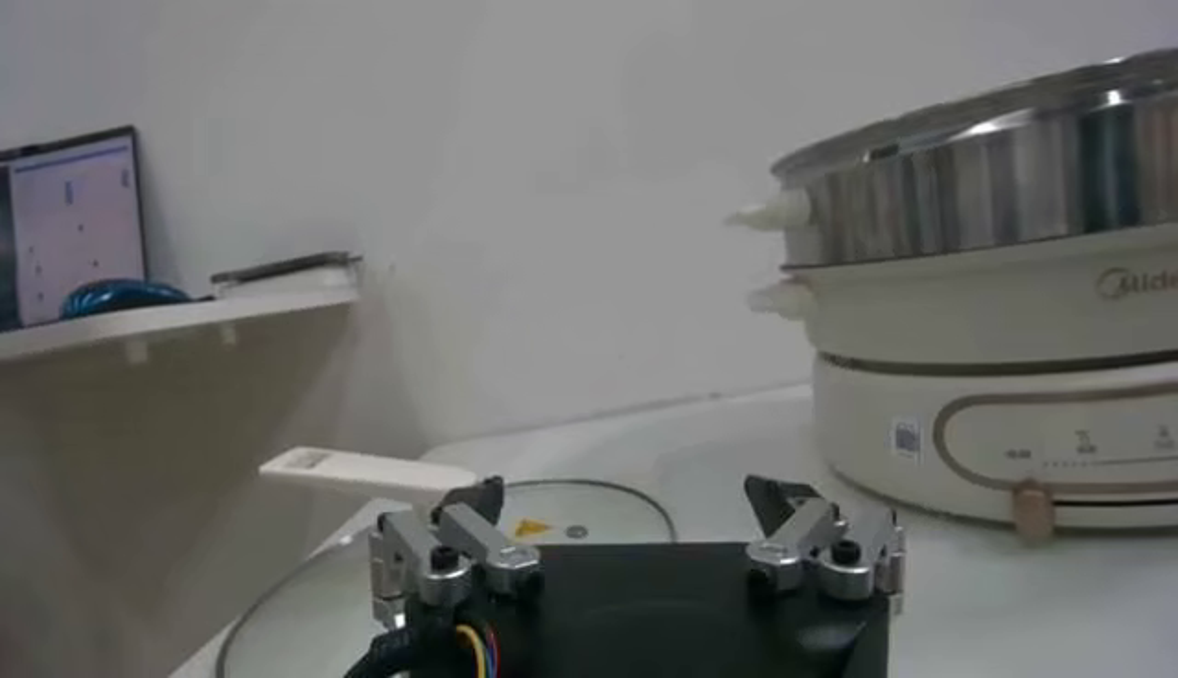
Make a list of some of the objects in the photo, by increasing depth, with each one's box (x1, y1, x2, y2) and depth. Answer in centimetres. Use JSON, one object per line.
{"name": "white electric cooker", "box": [731, 50, 1178, 538], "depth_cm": 29.5}
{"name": "white plastic spatula", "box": [260, 448, 480, 508], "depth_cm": 39.0}
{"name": "white wall shelf", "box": [0, 286, 359, 365], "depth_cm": 45.9}
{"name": "blue computer mouse", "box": [61, 278, 191, 319], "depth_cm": 53.4}
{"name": "laptop", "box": [0, 127, 145, 330], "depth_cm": 84.1}

